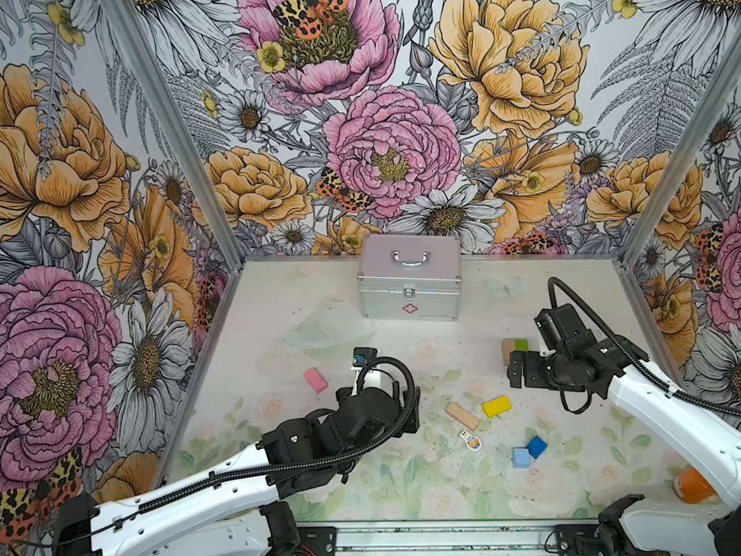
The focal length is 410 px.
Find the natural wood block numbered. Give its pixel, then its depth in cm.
(465, 417), 91.3 cm
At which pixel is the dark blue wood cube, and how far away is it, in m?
(536, 446), 0.860 m
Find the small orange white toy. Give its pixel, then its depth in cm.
(473, 442), 87.0 cm
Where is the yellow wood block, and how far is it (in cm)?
(500, 406), 93.6 cm
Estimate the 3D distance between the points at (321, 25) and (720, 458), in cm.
94.9
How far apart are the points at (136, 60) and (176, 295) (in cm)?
48.8
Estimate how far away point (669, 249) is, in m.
1.095
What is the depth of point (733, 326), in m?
0.873
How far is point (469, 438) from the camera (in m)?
0.876
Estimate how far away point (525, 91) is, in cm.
90.9
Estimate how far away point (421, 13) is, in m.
0.800
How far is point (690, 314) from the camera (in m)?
1.009
